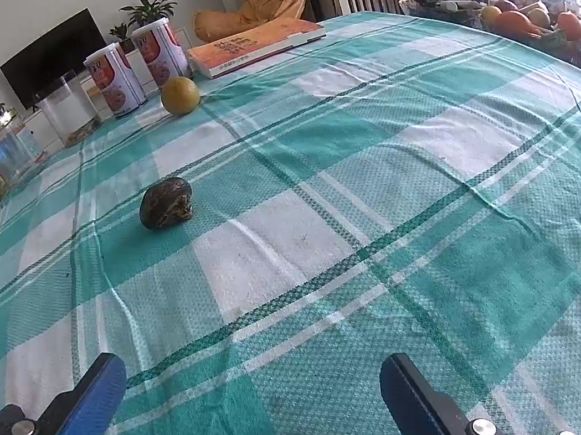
Comparing the orange book located at (x=255, y=46) and the dark fruit located at (x=166, y=210), the more distant object is the orange book.
The real-world width of the dark fruit located at (x=166, y=210) is close to 3.7 cm.
In this image, the depth of the citrus located at (x=180, y=96) is roughly 36.8 cm.
